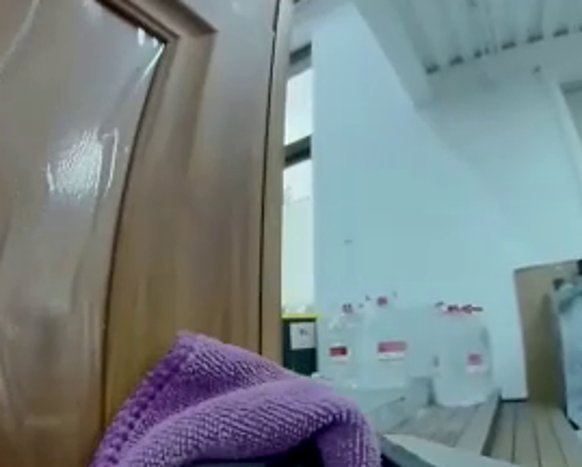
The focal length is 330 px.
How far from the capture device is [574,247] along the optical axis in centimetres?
176.5

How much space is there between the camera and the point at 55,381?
8.2cm

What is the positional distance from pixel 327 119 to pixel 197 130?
11.963 feet

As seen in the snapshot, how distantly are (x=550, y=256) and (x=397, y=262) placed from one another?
117.4 centimetres

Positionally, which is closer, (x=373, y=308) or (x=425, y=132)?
(x=373, y=308)

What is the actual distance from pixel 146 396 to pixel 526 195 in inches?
105.58

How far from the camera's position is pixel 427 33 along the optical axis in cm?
238.8

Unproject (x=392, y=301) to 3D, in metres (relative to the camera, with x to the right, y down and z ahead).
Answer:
(0.596, 0.398, 1.834)

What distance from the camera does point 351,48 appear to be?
3638 mm

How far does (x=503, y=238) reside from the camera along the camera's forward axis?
209.8 centimetres

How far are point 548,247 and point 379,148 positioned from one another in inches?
67.60

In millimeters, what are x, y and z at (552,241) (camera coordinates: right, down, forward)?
(1816, 8, 1871)

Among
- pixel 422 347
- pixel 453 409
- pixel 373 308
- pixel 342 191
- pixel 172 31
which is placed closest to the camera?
pixel 172 31

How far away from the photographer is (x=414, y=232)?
8.359 feet

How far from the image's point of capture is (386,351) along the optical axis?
161.4 cm

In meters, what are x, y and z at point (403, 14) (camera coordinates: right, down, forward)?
(0.811, -1.727, 2.239)

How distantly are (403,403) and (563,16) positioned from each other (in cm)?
316.1

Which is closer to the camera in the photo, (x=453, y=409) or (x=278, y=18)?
(x=278, y=18)

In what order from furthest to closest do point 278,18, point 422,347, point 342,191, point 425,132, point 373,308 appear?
point 342,191 → point 425,132 → point 373,308 → point 422,347 → point 278,18

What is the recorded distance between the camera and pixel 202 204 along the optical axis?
109 millimetres

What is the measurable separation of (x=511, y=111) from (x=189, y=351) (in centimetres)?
304.3

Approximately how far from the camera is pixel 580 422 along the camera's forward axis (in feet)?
3.542

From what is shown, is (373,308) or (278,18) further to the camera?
(373,308)
